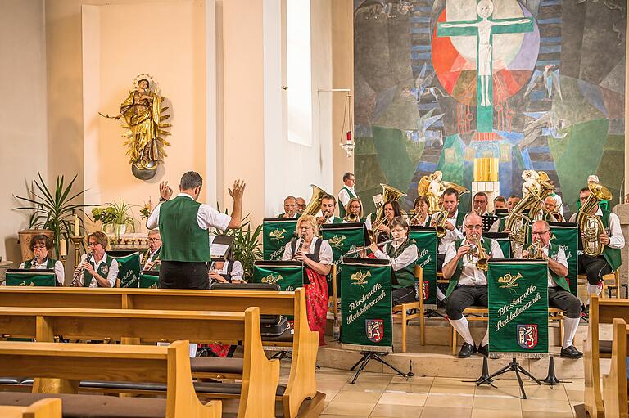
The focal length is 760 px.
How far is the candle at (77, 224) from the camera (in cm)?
893.0
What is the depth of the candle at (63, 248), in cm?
914.5
